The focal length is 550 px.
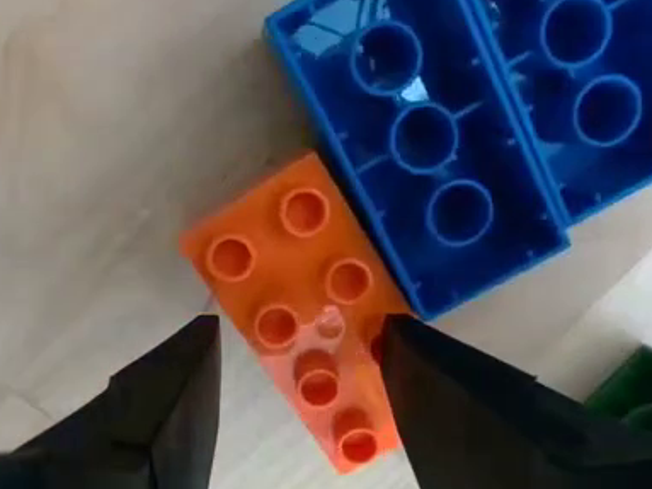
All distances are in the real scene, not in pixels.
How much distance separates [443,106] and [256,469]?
85 mm

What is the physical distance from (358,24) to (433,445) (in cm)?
6.7

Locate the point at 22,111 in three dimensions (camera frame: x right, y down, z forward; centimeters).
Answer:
(-5.6, -2.4, 9.4)

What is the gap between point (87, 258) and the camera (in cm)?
10.3

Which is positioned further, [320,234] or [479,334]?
[479,334]

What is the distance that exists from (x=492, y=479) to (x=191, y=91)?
78mm

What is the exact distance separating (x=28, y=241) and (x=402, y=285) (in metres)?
0.071

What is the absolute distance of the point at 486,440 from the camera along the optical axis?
0.075 m

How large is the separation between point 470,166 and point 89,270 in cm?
7.3

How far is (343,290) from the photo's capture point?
9.4 cm

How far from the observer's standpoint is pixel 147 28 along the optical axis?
0.309 feet

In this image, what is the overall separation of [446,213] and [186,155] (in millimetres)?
48

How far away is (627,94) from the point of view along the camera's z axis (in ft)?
0.301

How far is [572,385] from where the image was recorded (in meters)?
0.129

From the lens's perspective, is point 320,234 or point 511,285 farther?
point 511,285

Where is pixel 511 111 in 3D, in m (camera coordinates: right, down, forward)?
(0.028, -0.020, 0.089)

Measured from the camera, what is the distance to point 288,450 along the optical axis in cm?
12.2

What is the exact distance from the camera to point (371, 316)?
0.098 m

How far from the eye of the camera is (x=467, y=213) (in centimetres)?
9.6

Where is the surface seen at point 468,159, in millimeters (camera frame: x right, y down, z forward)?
(23, -14, 95)

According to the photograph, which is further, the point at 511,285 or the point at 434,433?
the point at 511,285
